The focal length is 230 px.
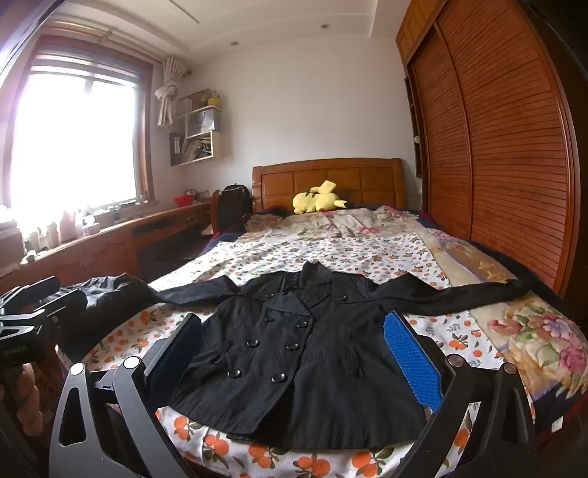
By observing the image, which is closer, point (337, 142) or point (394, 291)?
point (394, 291)

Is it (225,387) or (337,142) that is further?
(337,142)

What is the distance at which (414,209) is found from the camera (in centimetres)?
198.4

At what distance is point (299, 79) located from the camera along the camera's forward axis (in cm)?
186.9

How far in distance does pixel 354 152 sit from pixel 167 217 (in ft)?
5.917

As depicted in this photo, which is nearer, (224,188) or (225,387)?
(225,387)

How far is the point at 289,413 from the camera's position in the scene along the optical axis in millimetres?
277

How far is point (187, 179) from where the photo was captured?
2394 millimetres

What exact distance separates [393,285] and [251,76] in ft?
8.293

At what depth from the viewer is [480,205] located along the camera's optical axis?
828 mm

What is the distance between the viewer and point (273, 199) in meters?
2.171

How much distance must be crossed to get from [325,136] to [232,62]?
147.9 centimetres

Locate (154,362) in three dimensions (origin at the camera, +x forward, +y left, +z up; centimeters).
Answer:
(6.7, 5.4, -4.3)

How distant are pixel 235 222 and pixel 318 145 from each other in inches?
43.27

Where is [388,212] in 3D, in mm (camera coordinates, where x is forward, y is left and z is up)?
(1713, -771, 306)

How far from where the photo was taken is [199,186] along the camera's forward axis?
2403 mm

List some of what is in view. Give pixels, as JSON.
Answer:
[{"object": "floral quilt", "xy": [544, 331]}]

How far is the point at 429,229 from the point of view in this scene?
1.046m
